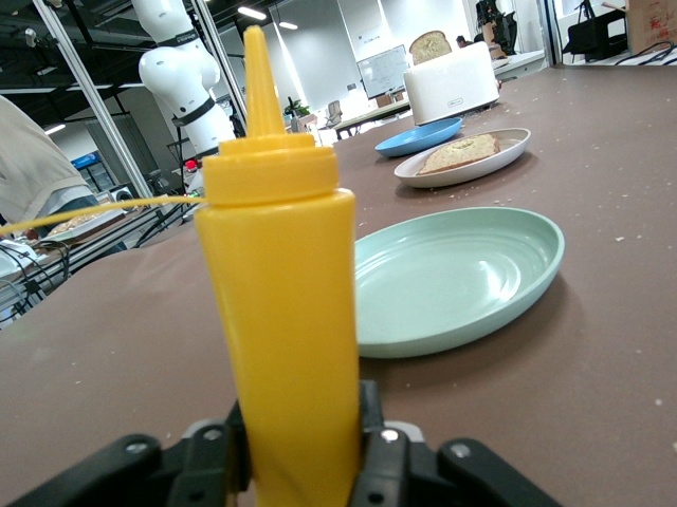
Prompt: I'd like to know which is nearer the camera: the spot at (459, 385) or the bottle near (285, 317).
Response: the bottle near (285, 317)

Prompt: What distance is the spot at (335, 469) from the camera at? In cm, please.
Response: 11.4 centimetres

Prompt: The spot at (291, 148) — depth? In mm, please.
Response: 89 millimetres

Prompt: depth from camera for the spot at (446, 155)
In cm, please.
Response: 62.6 centimetres

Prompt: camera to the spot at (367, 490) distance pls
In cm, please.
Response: 8.8 centimetres

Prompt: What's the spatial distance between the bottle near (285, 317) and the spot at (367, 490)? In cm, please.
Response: 4.1 centimetres

